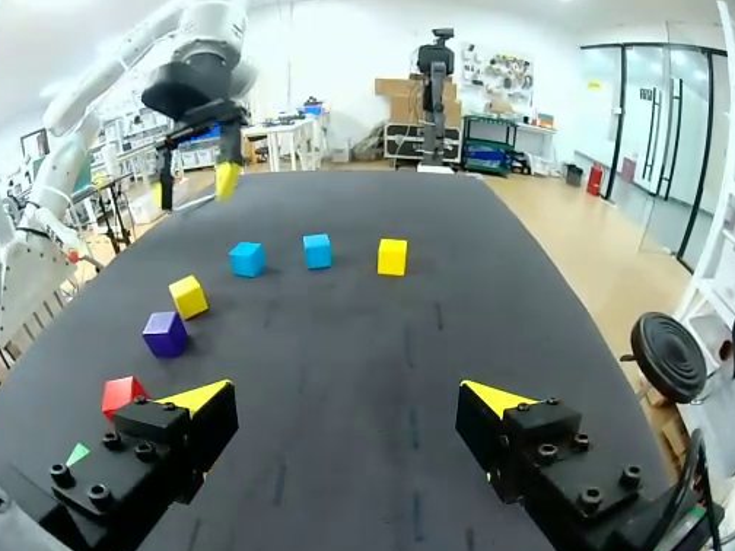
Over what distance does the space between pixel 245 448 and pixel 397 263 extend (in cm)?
24.3

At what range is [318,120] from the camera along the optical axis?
315.2cm

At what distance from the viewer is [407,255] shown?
38.5 centimetres

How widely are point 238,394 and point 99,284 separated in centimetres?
32.2

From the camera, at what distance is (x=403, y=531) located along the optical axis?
128 millimetres

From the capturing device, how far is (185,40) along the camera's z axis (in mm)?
239

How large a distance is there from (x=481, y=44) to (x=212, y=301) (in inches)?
190.10

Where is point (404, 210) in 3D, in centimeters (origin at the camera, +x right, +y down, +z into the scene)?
(6.3, -11.0, 51.3)

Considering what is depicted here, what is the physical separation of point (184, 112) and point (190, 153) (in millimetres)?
4834

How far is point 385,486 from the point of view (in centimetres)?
15.5

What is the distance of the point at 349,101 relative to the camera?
3.77 m

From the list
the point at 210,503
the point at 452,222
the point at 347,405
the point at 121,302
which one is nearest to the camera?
the point at 210,503

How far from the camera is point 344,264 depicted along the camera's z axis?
14.43 inches

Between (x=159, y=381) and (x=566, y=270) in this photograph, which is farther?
(x=566, y=270)

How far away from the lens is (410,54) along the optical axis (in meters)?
3.40

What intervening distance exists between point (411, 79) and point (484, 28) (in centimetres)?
150.8

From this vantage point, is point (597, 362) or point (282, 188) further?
point (282, 188)

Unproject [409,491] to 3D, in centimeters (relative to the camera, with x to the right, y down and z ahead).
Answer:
(2.6, 12.9, 15.0)

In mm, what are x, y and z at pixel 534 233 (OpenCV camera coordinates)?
(1343, -335, 2210)

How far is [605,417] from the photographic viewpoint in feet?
0.57

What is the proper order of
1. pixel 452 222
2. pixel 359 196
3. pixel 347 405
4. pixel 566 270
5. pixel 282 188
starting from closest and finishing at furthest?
pixel 347 405
pixel 452 222
pixel 359 196
pixel 282 188
pixel 566 270

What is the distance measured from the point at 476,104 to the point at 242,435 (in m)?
4.75
